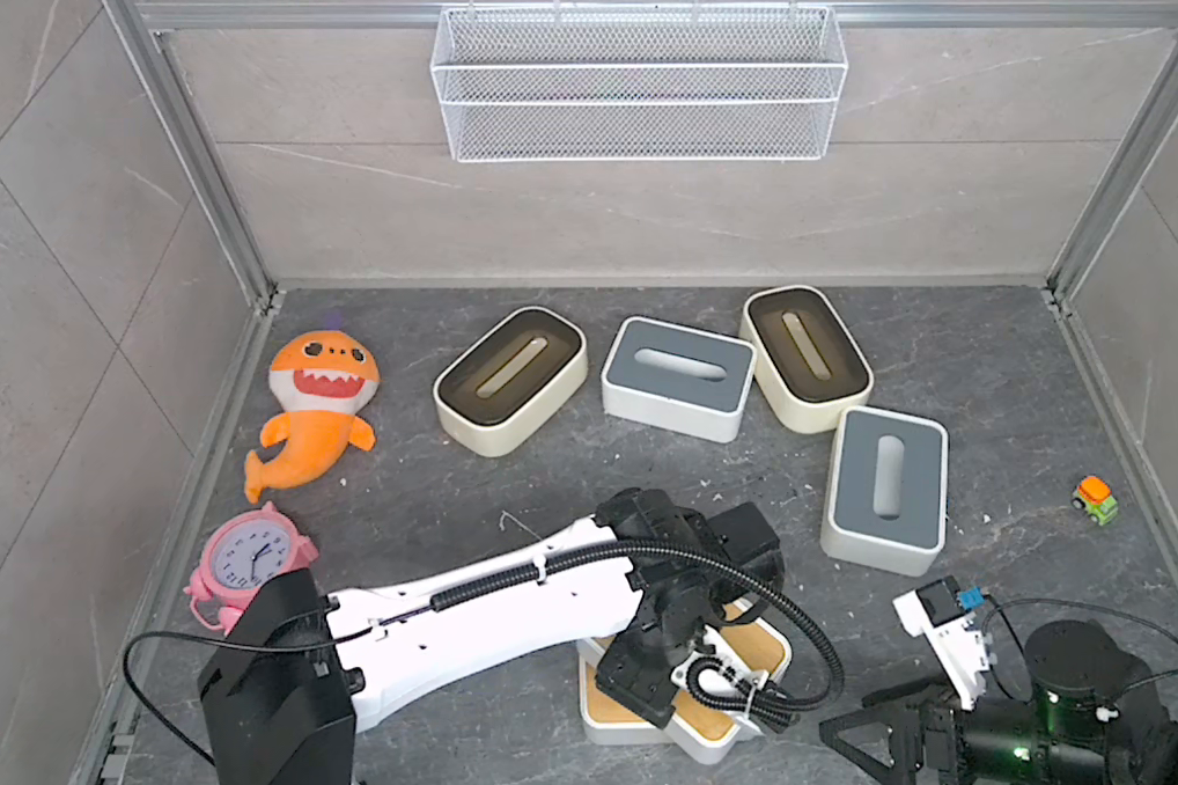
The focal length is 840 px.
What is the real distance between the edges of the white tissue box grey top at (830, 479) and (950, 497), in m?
0.134
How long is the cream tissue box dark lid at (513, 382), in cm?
22.2
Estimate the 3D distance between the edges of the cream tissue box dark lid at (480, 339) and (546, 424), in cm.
15.0
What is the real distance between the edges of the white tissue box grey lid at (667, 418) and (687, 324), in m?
0.135
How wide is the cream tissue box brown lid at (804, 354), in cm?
14.6
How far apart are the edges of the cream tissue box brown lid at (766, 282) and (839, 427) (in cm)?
22.2
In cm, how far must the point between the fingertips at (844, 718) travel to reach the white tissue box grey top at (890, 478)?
37.0
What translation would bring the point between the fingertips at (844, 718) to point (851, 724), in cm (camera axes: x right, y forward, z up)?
-1.0, -5.7, 2.0
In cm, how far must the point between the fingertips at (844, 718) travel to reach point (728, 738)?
10.2
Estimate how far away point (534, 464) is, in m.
1.039
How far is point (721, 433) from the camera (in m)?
1.056
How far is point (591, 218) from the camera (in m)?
1.178
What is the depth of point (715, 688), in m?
0.645
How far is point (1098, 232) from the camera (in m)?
1.176
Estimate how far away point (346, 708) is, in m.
0.416
